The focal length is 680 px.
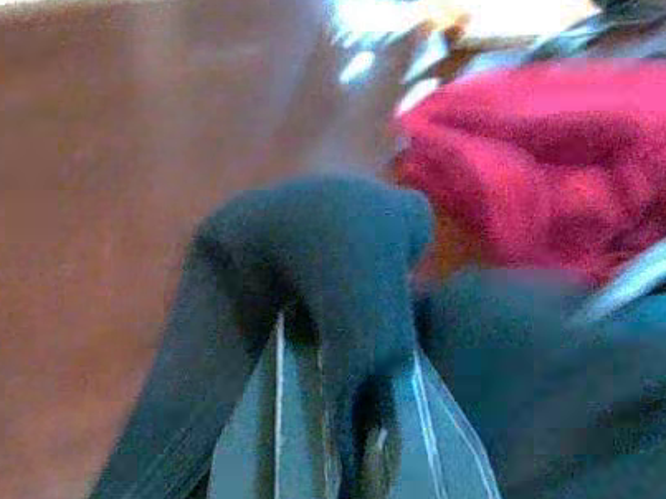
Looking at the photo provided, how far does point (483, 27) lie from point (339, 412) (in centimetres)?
40.0

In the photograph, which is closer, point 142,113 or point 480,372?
point 480,372

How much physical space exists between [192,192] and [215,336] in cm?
21.7

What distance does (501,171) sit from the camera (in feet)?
0.987

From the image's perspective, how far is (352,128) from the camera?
0.356 meters

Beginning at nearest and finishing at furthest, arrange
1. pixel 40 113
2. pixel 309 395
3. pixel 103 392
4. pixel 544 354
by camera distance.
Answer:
pixel 309 395, pixel 544 354, pixel 103 392, pixel 40 113

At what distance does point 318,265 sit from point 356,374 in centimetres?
1.7

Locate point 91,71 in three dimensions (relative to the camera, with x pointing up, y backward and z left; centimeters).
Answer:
(10.7, -38.5, 14.5)

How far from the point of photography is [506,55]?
415 mm

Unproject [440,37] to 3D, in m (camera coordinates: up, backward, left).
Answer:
(0.133, -0.419, -0.067)

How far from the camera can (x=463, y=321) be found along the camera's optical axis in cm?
12.0

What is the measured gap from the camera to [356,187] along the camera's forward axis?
0.338 ft

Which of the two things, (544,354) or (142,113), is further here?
(142,113)

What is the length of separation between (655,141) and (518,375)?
210 millimetres

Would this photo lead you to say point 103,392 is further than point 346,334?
Yes

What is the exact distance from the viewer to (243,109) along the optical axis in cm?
36.2

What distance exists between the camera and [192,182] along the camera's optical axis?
32.1cm

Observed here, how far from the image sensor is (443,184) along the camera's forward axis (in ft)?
1.063

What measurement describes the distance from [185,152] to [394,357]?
0.276 metres

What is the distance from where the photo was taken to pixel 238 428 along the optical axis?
0.244ft

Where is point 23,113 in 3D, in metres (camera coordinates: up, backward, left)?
(0.076, -0.356, 0.173)

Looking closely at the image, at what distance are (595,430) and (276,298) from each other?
0.048 meters

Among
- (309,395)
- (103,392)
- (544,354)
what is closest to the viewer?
(309,395)
